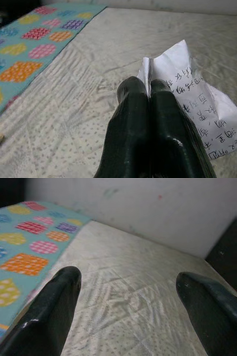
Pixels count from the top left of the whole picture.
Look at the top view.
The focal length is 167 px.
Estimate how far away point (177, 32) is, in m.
0.961
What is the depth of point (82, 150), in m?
0.428
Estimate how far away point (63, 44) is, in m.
0.857
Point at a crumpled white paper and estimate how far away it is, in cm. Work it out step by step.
Location: (193, 103)
Edges: (157, 56), (232, 151)
Apparent span = sqrt((232 - 157)^2 + (151 - 56)^2) = 121 px
Actual span ≈ 7.1 cm
Distance from the camera = focal length * actual span / apparent span = 167 * 7.1 / 121 = 9.8 cm
